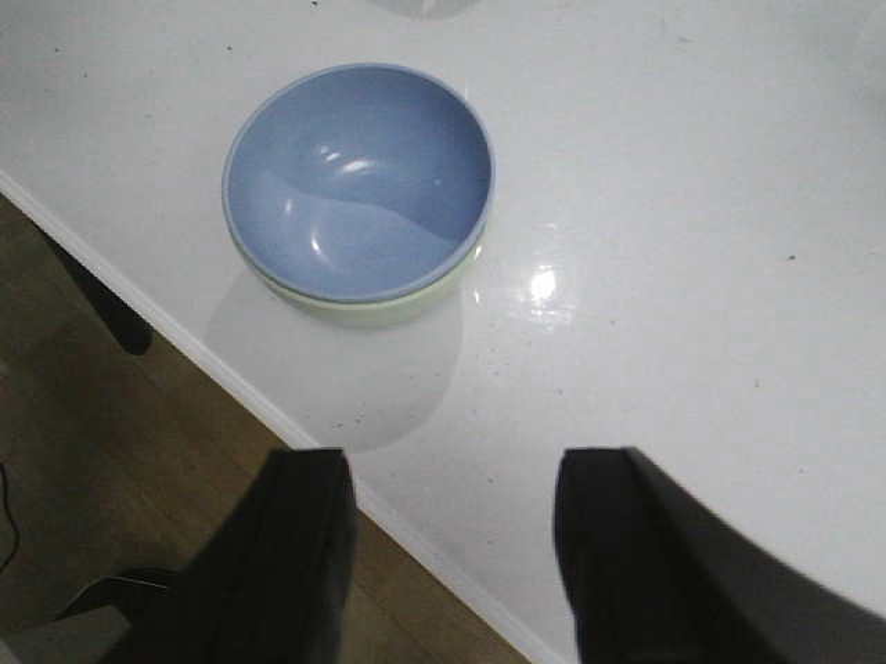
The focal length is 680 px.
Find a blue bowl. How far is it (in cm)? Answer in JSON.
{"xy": [357, 172], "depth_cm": 39.4}
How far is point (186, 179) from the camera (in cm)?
42.6
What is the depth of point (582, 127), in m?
0.454
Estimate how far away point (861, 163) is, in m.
0.442
